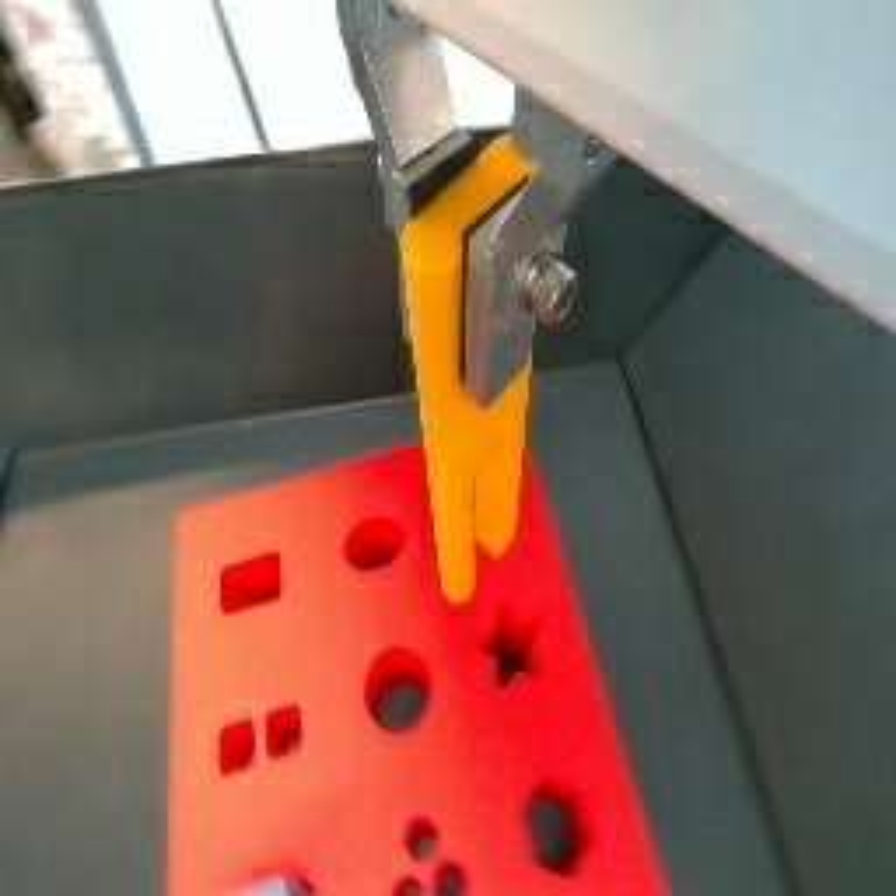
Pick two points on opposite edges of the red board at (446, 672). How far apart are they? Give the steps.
Physical span ≈ 23.5 cm
Edges: (173, 672), (596, 672)
Apparent span = 596 - 173 = 423 px
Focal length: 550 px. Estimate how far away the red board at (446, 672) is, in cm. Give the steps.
Depth = focal length · physical span / apparent span = 550 · 23.5 / 423 = 30.6 cm
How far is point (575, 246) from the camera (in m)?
0.403
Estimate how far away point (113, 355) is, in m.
0.393
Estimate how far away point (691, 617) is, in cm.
36.7
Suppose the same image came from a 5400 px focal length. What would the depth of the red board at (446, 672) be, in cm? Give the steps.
Depth = focal length · physical span / apparent span = 5400 · 23.5 / 423 = 300.0 cm
